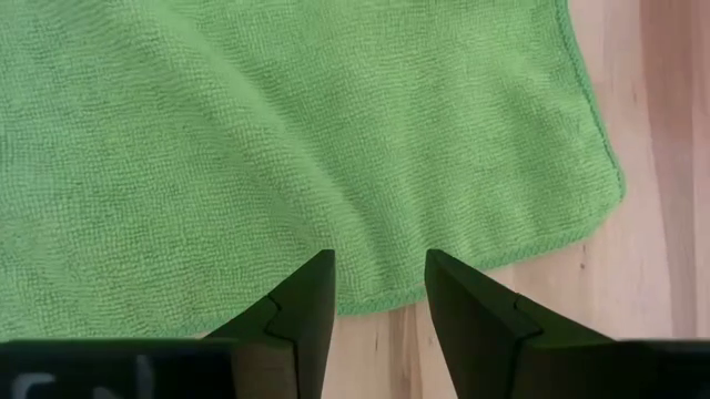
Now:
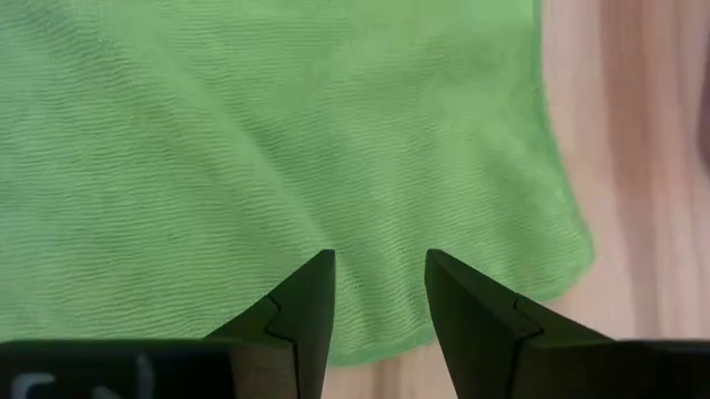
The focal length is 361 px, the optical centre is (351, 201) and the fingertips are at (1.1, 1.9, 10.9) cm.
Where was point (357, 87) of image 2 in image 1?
[362, 19]
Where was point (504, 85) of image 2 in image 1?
[522, 8]
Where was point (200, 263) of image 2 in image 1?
[203, 214]
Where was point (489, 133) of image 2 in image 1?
[508, 64]
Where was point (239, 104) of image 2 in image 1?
[233, 44]
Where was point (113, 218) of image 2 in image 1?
[112, 171]
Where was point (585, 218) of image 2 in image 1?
[614, 152]
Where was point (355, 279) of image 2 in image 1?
[367, 226]
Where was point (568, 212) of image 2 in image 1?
[595, 145]
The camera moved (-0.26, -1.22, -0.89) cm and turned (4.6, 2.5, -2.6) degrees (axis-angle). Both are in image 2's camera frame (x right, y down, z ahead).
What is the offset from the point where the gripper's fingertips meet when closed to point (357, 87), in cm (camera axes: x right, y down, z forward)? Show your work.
In image 1: (362, 19)
Lens distortion: small
With the camera's turn undone = (362, 19) rotated by (-4.6, -2.5, 2.6) degrees = (353, 54)
Parallax in y = 54 - 87 = -33 px
Pixels from centre = 54 - 201 = -147 px
Depth = (focal length * move down - pixels from centre * move ahead) / parallax = (361 * (-1.22) - (-147) * (-0.89)) / (-33) = (-440.42 - 130.83) / (-33) = -571.25 / (-33) = 17.3 cm
Right of the camera = (x - centre x) * depth / focal length = (357 - 351) * 17.3 / 361 = 0.3 cm
Down from the camera = (y - centre y) * depth / focal length = (87 - 201) * 17.3 / 361 = -5.5 cm
From the fingertips = (right, down, depth) - fingertips = (0.3, -5.5, 17.3) - (1.1, 1.9, 10.9) = (-0.8, -7.4, 6.4) cm
Between the fingers? no
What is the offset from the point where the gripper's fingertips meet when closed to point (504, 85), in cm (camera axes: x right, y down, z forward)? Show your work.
In image 1: (522, 8)
Lens distortion: small
With the camera's turn undone = (522, 8) rotated by (-4.6, -2.5, 2.6) degrees = (505, 54)
Parallax in y = 54 - 85 = -31 px
Pixels from centre = 54 - 201 = -147 px
Depth = (focal length * move down - pixels from centre * move ahead) / parallax = (361 * (-1.22) - (-147) * (-0.89)) / (-31) = (-440.42 - 130.83) / (-31) = -571.25 / (-31) = 18.4 cm
Right of the camera = (x - centre x) * depth / focal length = (504 - 351) * 18.4 / 361 = 7.8 cm
Down from the camera = (y - centre y) * depth / focal length = (85 - 201) * 18.4 / 361 = -5.9 cm
From the fingertips = (right, down, depth) - fingertips = (7.8, -5.9, 18.4) - (1.1, 1.9, 10.9) = (6.7, -7.8, 7.5) cm
Between the fingers? no
